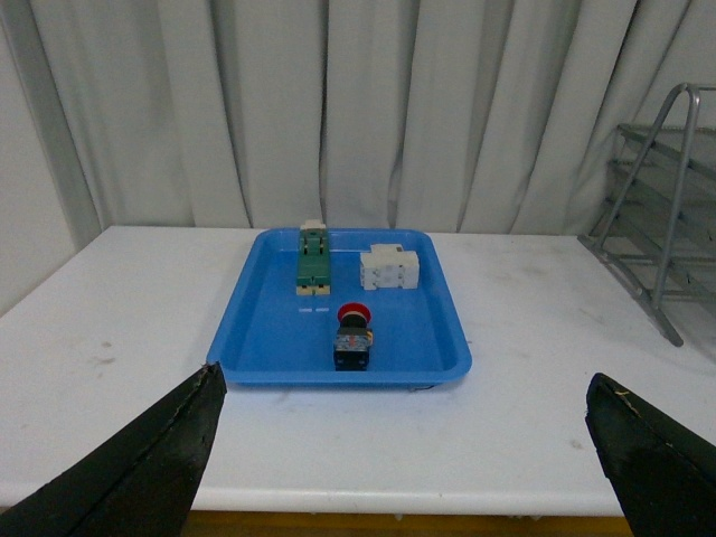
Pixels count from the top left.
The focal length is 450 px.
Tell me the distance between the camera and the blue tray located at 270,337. 51.5 centimetres.
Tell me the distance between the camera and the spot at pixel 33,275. 60.9 centimetres.
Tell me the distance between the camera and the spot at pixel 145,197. 72.5 centimetres.
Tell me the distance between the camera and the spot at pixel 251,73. 61.0 centimetres.
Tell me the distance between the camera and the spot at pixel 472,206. 71.8 centimetres.
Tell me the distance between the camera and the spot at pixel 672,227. 50.5 centimetres.
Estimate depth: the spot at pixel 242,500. 35.0 centimetres.
